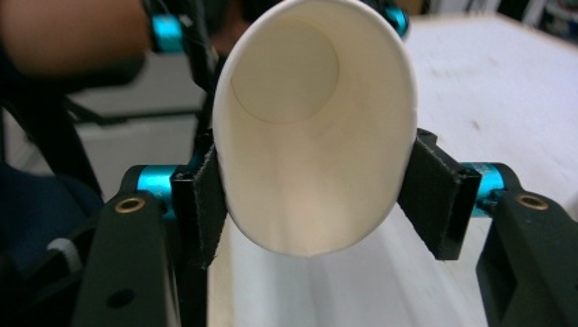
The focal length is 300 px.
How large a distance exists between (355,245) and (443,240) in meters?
0.14

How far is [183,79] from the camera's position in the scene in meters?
2.17

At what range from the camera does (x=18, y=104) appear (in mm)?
363

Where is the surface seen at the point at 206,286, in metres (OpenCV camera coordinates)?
(-0.054, 0.081, 0.194)

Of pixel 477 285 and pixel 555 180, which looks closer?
pixel 477 285

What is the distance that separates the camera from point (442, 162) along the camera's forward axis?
0.245 ft

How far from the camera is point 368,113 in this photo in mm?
105

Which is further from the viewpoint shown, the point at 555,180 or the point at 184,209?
the point at 555,180

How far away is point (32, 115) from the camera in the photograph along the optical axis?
379 millimetres

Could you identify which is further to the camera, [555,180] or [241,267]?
[555,180]

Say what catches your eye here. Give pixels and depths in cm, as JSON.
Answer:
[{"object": "cup", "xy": [314, 136], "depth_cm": 13.1}]

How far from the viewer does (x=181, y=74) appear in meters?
2.24

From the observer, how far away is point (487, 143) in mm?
285

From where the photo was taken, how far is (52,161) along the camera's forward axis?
423mm

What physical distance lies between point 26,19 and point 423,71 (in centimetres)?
44.7

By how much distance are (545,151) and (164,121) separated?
1.80 m

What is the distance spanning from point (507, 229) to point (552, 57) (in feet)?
1.68

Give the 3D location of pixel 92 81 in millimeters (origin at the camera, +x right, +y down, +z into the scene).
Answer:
(-237, -99, 354)
